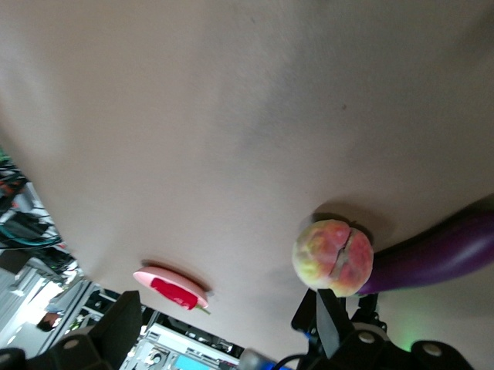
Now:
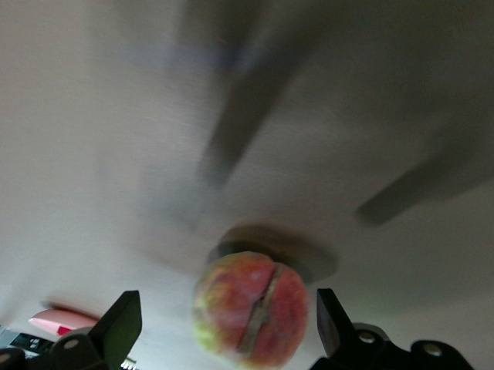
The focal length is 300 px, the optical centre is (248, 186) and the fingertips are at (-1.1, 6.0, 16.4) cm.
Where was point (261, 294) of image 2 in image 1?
[343, 245]
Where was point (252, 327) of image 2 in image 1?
[338, 264]
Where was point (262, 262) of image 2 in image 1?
[343, 226]
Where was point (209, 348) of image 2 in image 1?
[311, 274]
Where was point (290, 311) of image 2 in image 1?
[361, 256]
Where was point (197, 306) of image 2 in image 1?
[303, 250]
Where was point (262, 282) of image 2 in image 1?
[344, 238]
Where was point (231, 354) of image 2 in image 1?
[326, 278]
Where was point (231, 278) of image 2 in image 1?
[325, 234]
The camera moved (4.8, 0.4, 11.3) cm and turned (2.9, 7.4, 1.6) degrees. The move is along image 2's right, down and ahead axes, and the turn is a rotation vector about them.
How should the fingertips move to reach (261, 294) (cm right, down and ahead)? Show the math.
Match in image 1: (343, 245)
Lens distortion: small
Corrected for the turn = (343, 245) rotated by (-2.9, -7.4, -1.6) degrees = (304, 257)
Shift in x = 304 - 261 = 43 px
Pixels from centre = 304 - 248 = 56 px
Depth = (focal length * move right - pixels from centre * move ahead) / shift = (300 * 4.8 - 56 * 11.3) / 43 = (1440 - 632.8) / 43 = 807.2 / 43 = 18.8 cm
Right of the camera = (x - centre x) * depth / focal length = (261 - 248) * 18.8 / 300 = 0.8 cm
Down from the camera = (y - centre y) * depth / focal length = (294 - 186) * 18.8 / 300 = 6.8 cm
Offset = (right, down, depth) - fingertips = (0.8, 6.8, 18.8) - (-1.1, 6.0, 16.4) = (1.9, 0.8, 2.4) cm
Would closing now pinch that exact spot? no
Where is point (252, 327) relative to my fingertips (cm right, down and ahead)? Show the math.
Match in image 1: (338, 264)
Lens distortion: small
Corrected for the turn = (338, 264) rotated by (-2.9, -7.4, -1.6) degrees = (300, 276)
Shift in y = 276 - 327 = -51 px
Pixels from centre = 276 - 186 = 90 px
Depth = (focal length * move down - pixels from centre * move ahead) / shift = (300 * 0.4 - 90 * 11.3) / (-51) = (120 - 1017) / (-51) = -897 / (-51) = 17.6 cm
Right of the camera = (x - centre x) * depth / focal length = (252 - 248) * 17.6 / 300 = 0.2 cm
Down from the camera = (y - centre y) * depth / focal length = (327 - 186) * 17.6 / 300 = 8.3 cm
Offset = (right, down, depth) - fingertips = (0.2, 8.3, 17.6) - (-1.1, 6.0, 16.4) = (1.3, 2.3, 1.2) cm
Would closing now pinch that exact spot? no
